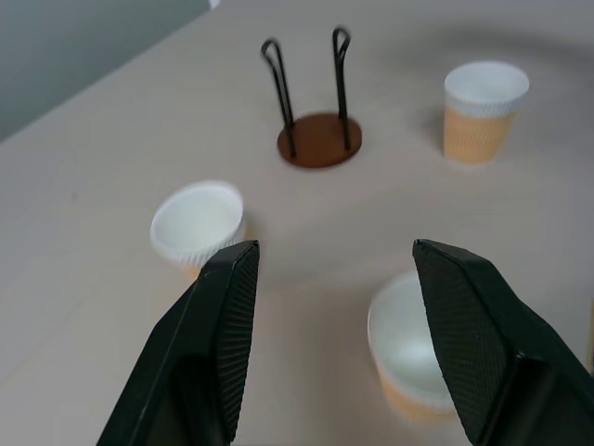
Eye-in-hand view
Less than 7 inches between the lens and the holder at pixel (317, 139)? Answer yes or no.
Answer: no
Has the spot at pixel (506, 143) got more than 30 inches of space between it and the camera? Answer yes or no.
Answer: no
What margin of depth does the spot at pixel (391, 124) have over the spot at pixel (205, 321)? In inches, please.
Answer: 14.4 inches
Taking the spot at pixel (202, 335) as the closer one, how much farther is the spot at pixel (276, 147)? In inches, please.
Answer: 14.9 inches
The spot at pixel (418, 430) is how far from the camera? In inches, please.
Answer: 8.9 inches
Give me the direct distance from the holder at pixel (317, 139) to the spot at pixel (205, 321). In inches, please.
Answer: 14.9 inches
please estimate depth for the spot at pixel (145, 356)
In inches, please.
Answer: 2.5 inches
